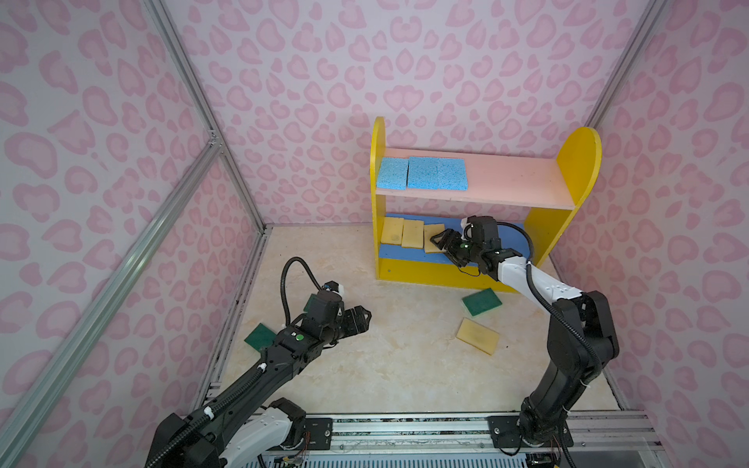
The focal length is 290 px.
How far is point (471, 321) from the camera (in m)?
0.936
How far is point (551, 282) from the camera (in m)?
0.564
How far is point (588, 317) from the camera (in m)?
0.535
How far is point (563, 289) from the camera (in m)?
0.537
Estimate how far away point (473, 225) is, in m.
0.755
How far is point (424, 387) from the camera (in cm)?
82.7
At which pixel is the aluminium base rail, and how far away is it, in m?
(462, 436), 0.752 m
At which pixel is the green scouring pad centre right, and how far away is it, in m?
(476, 303), 0.980 m
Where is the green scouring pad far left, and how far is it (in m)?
(260, 335), 0.899 m
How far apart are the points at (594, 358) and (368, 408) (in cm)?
57.2
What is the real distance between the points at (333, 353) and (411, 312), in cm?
28.0
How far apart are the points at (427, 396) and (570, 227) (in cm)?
79.5
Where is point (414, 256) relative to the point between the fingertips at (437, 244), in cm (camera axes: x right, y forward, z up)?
-7.5, 1.3, -3.6
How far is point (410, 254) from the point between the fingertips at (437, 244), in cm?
9.3
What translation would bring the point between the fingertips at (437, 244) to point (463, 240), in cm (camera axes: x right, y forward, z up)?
5.5, -9.7, 1.1
